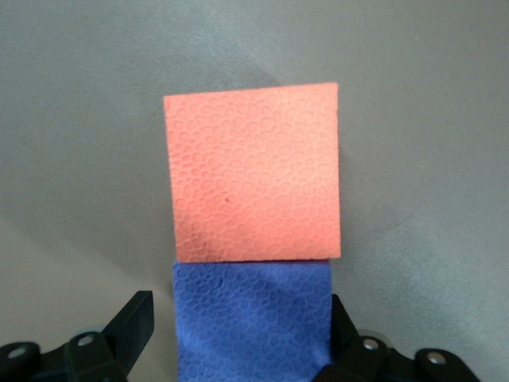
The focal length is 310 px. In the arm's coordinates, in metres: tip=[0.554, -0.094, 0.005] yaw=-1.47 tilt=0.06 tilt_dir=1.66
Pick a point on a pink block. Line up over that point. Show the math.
Pink block: pixel (255, 153)
Spot straight below the gripper: (237, 311)
Error right in the image ≈ 0.014 m
Error up in the image ≈ 0.081 m
Image right, in the arm's axes = (cos(yaw), sin(yaw)) = (cos(-1.47), sin(-1.47)) = (0.101, -0.995)
Image up, in the arm's axes = (-sin(yaw), cos(yaw)) = (0.995, 0.101)
Move = error right × image right + error up × image up = 0.014 × (0.101, -0.995) + 0.081 × (0.995, 0.101) = (0.082, -0.006) m
New position = tip + move = (0.554, -0.094) + (0.082, -0.006) = (0.636, -0.100) m
Length of the move = √(0.082² + (-0.006)²) = 0.082 m
Lined up to begin with (within 0.02 m)? 0.082 ≥ 0.02, so no
